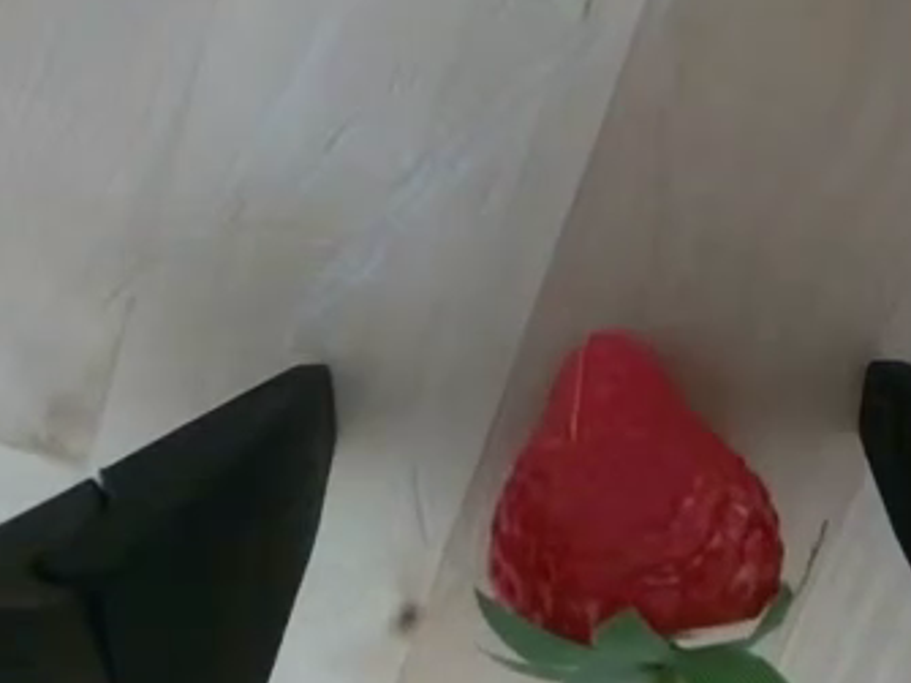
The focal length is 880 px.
Reading the picture as a north-up map, is the red strawberry located at (x=634, y=521) further north than the green leaf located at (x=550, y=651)?
yes
Which side edge of the image, left or right, would the red strawberry located at (x=634, y=521) reach first if pushed sideways along the shortest route out?
right
Which of the red strawberry located at (x=634, y=521) or the green leaf survives longer if the picture is cropped upward from its bottom?
the red strawberry
